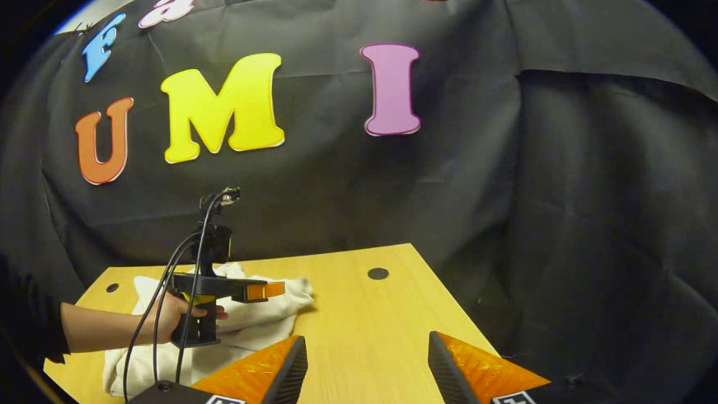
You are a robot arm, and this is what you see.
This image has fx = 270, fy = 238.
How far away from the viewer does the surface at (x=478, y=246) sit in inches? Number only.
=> 32.6
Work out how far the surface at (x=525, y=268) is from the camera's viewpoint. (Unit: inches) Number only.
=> 26.4
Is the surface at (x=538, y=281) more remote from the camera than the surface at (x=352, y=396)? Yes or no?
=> yes
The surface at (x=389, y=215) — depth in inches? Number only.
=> 30.7
